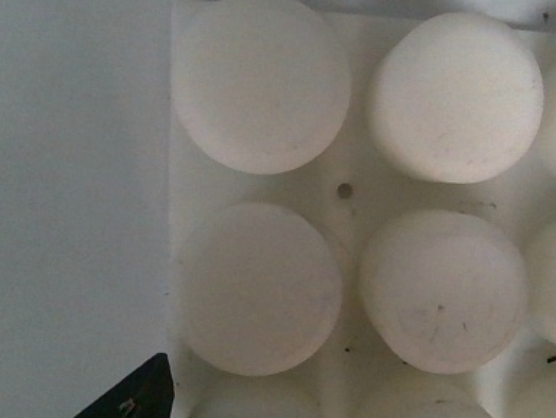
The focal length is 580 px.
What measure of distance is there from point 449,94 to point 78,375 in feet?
0.276

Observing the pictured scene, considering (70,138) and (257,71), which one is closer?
(257,71)

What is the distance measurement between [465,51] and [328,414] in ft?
0.221

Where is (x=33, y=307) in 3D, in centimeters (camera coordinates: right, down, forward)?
(-4.5, 1.8, 11.0)

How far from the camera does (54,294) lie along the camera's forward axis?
110mm

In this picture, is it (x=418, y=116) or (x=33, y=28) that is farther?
(x=33, y=28)

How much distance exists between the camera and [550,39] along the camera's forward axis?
0.337 feet

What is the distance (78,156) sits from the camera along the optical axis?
0.356 ft

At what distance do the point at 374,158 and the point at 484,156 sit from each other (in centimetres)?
2.1

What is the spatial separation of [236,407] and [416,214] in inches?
1.67

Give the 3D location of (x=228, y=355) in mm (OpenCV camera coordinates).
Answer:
(-7, 22, 88)

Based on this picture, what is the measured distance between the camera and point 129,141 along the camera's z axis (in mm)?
108

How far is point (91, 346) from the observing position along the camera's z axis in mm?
111

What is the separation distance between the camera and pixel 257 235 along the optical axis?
8.8 centimetres

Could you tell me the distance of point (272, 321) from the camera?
8.7cm

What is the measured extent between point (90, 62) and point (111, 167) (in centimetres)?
1.8

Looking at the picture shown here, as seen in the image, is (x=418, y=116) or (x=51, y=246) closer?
(x=418, y=116)

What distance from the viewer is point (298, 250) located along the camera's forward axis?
3.45 inches

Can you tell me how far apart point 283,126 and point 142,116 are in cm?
3.4

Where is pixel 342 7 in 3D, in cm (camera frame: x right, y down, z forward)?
(1.2, -3.7, 10.7)

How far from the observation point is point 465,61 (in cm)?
8.6
